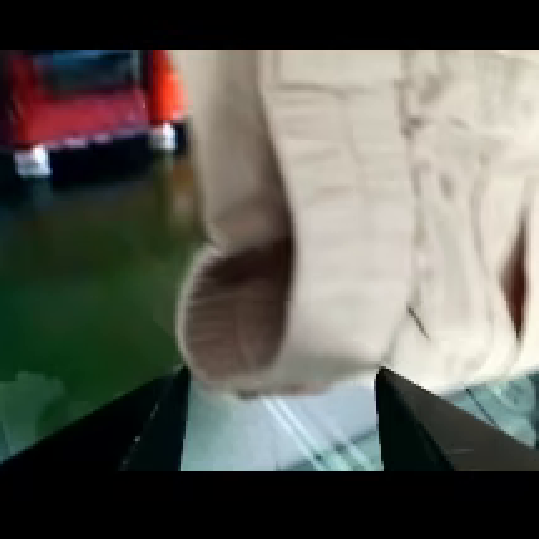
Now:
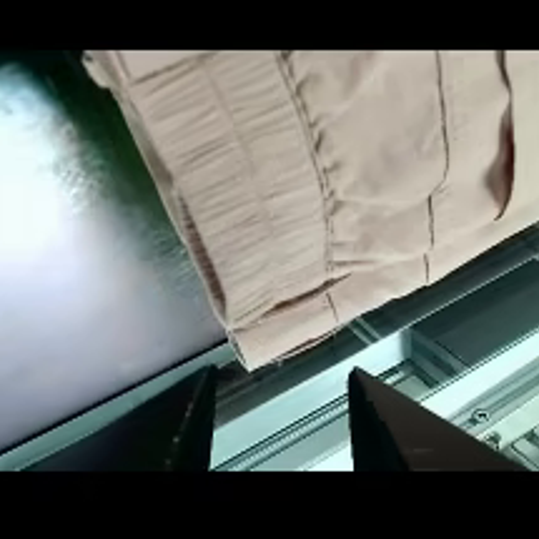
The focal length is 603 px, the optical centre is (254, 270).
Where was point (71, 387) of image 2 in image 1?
out of view
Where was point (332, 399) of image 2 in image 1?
out of view
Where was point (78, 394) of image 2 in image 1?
out of view
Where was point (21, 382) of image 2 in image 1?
out of view
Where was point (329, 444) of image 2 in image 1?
out of view
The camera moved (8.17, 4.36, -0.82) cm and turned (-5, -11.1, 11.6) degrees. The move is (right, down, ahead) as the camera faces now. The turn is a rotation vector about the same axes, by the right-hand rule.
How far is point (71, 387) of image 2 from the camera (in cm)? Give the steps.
Same point in image 1: out of view, so can't triangulate
Estimated depth ≈ 24.9 cm
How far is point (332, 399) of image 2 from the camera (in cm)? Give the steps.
Same point in image 1: out of view, so can't triangulate
Estimated depth ≈ 32.2 cm
